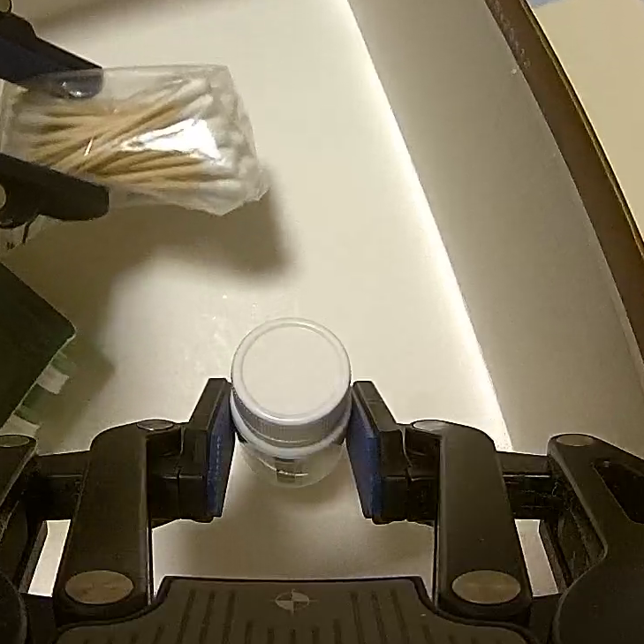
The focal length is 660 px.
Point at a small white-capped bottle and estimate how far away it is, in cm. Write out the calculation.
Location: (291, 375)
Edge pixels: (232, 401), (350, 401)
Size in pixels = 350 - 232 = 118 px
Actual size ~ 2.1 cm
Depth = focal length * actual size / size in pixels = 660 * 2.1 / 118 = 11.7 cm
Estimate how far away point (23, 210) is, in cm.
15.8
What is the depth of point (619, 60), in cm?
24.0
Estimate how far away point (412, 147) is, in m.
0.224
